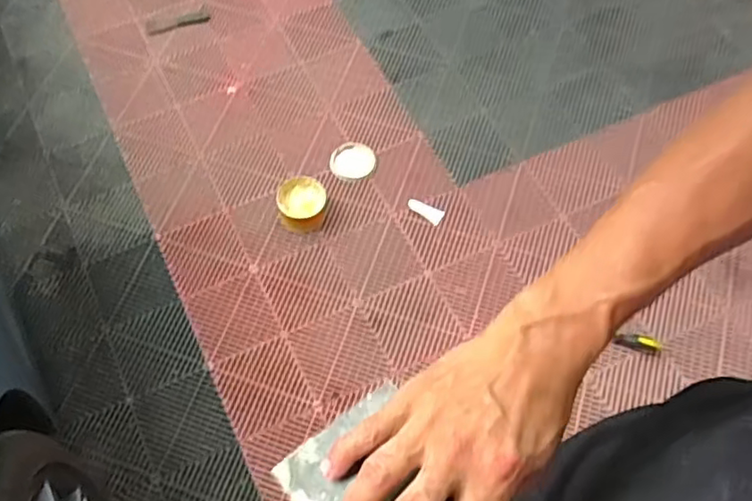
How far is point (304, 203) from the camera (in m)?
1.578
